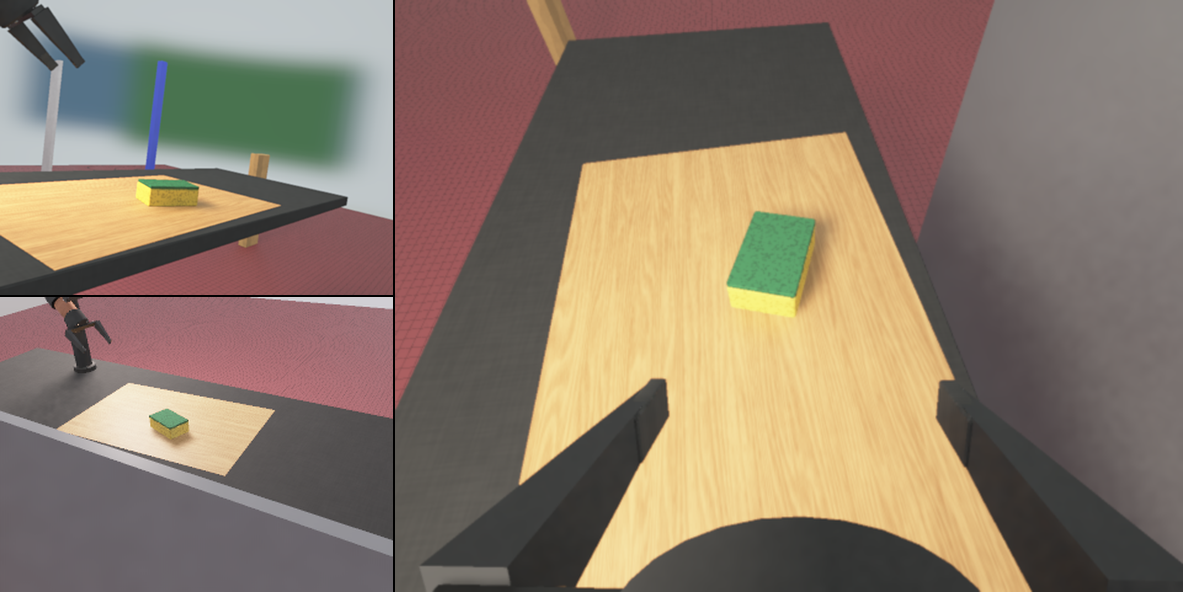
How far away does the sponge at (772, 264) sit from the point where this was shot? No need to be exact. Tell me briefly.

Looks like 410 mm.

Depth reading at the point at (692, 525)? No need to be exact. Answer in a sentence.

It's roughly 312 mm from the lens.

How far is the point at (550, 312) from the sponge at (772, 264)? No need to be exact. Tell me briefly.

Approximately 237 mm.

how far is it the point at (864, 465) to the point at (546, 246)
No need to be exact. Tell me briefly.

roughly 425 mm

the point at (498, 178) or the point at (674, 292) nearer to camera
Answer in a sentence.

The closer one is the point at (674, 292).

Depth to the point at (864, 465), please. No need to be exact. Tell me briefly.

Maybe 334 mm.

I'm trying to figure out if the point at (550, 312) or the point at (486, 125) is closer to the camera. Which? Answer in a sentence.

The point at (550, 312) is the nearer one.

